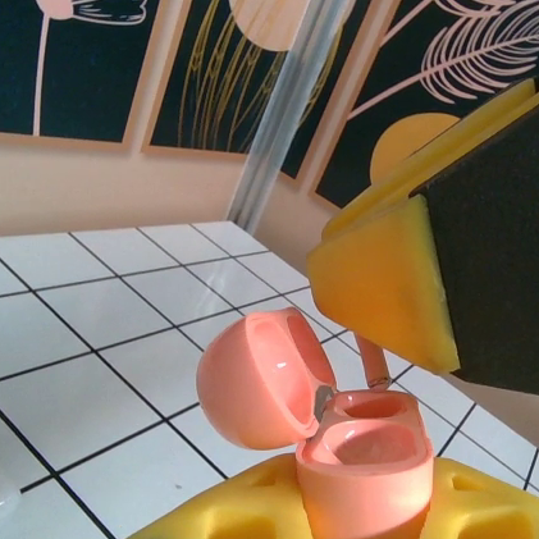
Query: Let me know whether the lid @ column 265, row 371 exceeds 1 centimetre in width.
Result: yes
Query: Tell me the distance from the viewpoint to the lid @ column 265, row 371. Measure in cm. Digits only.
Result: 7.3
